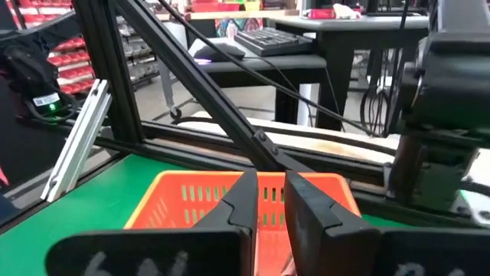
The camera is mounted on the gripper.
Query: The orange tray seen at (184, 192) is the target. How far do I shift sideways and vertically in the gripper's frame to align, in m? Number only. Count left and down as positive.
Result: (0.065, 0.062)
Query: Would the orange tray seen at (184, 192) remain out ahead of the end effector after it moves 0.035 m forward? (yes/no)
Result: Yes
